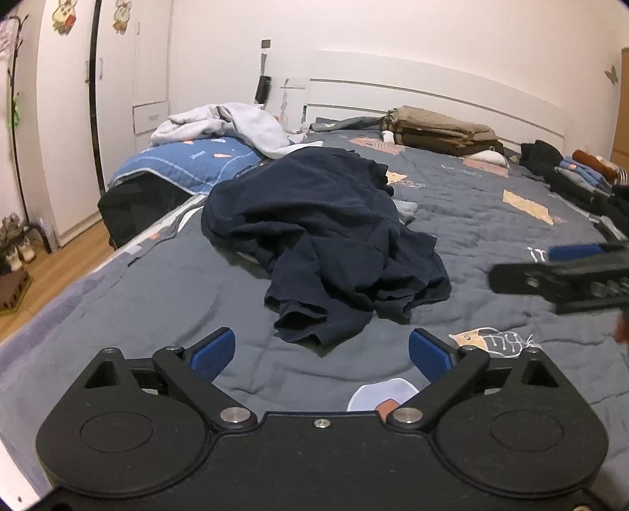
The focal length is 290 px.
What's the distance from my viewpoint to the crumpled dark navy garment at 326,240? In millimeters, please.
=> 324 mm, roughly.
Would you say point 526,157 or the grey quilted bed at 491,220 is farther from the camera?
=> It would be point 526,157.
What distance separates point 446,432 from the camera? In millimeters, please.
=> 51 mm from the camera.
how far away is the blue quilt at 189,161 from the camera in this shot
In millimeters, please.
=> 699 mm or so.
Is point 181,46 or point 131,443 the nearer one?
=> The closer one is point 131,443.
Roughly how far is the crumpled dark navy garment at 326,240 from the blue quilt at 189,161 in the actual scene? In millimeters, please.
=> Roughly 572 mm in a straight line.
